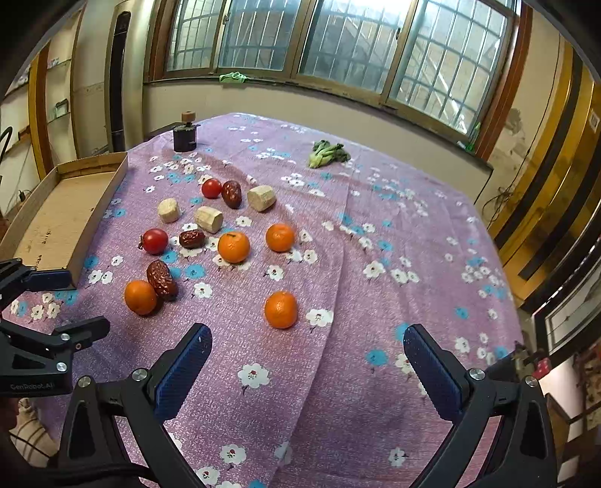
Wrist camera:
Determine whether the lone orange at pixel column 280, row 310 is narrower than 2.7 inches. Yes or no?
Yes
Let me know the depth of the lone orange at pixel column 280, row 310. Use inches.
Roughly 7.6 inches
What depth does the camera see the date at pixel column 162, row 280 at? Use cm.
Roughly 18.7 centimeters
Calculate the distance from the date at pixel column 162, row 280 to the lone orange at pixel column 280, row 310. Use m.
Roughly 0.116 meters
